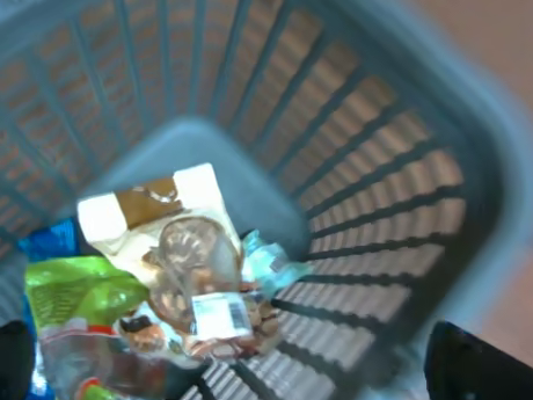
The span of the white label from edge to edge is 1.9 inches.
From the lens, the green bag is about 14.0 inches away.
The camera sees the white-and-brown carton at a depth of 16.3 inches.
